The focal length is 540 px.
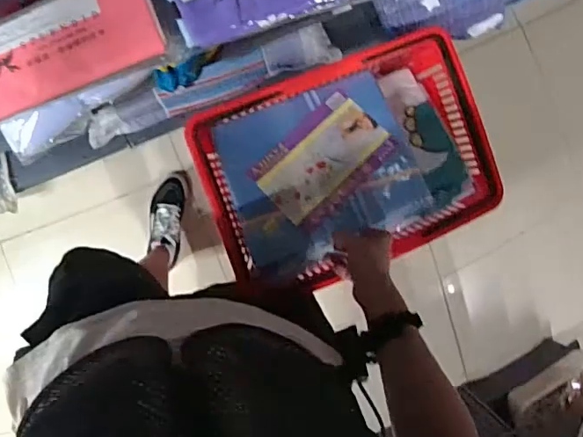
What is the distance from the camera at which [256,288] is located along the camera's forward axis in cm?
86.3

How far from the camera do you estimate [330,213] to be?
2.681 ft

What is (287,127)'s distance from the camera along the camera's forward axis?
2.781ft

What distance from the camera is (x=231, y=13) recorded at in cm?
61.8

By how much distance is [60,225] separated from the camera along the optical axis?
57.96 inches

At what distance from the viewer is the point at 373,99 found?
86.5cm

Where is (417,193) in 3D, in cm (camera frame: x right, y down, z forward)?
(20.1, -3.4, 84.8)

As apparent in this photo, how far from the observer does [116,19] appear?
58.2 centimetres

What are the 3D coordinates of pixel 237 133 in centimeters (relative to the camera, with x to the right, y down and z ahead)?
(-8.4, -13.3, 84.4)

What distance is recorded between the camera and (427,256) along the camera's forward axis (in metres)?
1.61

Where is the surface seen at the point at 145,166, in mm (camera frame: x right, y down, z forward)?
(-411, -145, 1486)

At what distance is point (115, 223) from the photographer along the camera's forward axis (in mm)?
1464
